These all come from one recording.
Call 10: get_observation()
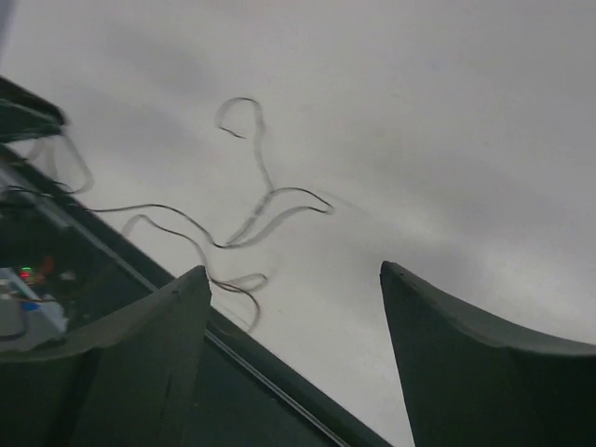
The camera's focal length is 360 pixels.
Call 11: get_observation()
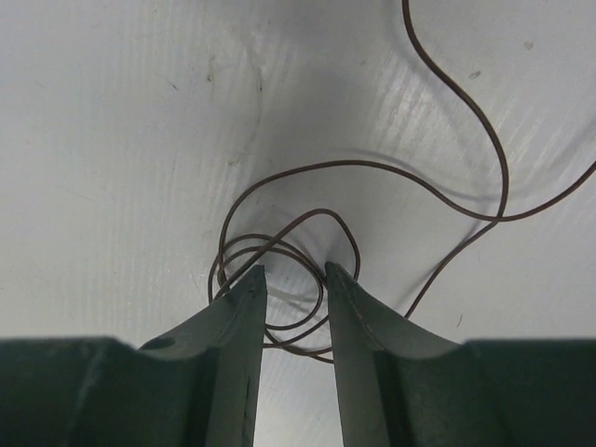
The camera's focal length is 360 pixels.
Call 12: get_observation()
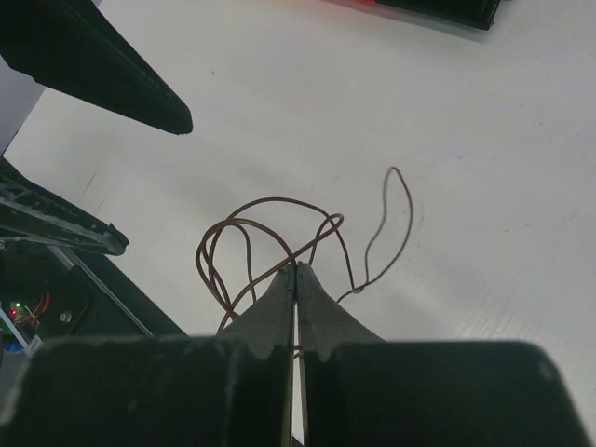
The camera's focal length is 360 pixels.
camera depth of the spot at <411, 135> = 35.6 centimetres
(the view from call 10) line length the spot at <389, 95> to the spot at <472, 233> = 13.7 centimetres
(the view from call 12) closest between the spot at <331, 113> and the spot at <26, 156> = the spot at <331, 113>
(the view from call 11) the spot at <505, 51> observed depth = 11.1 centimetres
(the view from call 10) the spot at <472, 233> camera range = 28.8 centimetres
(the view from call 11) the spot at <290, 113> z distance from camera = 12.3 centimetres
